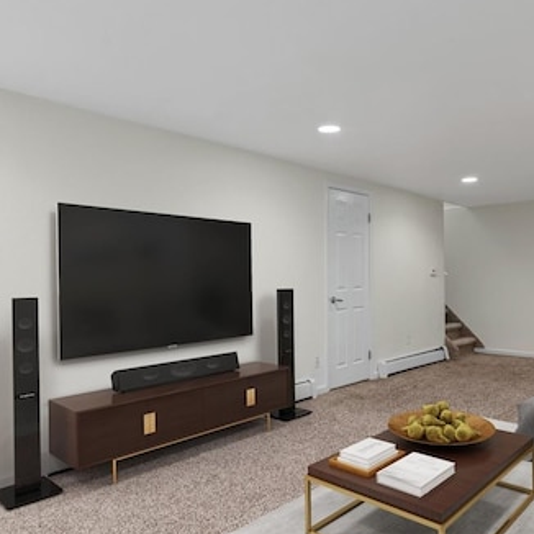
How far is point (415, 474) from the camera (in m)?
2.123
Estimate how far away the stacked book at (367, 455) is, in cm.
232.0
